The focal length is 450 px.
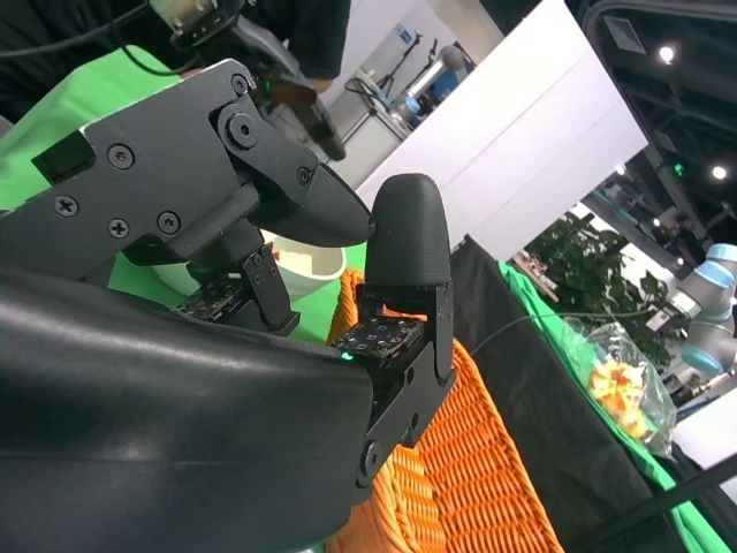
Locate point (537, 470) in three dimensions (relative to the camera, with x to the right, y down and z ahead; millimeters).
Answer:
(313, 371, 847)

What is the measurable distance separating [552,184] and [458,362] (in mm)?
2419

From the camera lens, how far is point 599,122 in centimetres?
249.5

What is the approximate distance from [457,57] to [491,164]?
2.234ft

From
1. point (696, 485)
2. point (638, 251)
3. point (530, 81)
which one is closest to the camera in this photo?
point (696, 485)

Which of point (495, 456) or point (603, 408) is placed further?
point (603, 408)

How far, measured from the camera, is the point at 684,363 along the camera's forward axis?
1.370 metres

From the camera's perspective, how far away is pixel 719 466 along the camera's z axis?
2.132 ft

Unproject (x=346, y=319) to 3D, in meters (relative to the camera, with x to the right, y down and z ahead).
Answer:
(-0.022, 0.037, 0.380)

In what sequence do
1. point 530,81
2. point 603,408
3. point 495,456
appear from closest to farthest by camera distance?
point 495,456
point 603,408
point 530,81

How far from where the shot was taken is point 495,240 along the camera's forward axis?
2.723m

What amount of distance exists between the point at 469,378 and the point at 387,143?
2143 mm

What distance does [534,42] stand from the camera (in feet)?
7.116

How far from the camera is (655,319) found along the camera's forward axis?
105.5cm

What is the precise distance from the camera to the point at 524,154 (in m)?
2.470

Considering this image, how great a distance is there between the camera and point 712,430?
1.480 metres

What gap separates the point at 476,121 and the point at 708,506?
75.03 inches

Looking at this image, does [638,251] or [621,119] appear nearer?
[621,119]

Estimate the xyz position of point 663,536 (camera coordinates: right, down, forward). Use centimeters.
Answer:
(43.9, 39.3, 66.8)

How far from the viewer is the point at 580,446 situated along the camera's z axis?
818mm

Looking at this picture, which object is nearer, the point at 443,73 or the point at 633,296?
the point at 443,73

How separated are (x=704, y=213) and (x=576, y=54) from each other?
365.2 cm

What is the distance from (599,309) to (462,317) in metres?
3.232
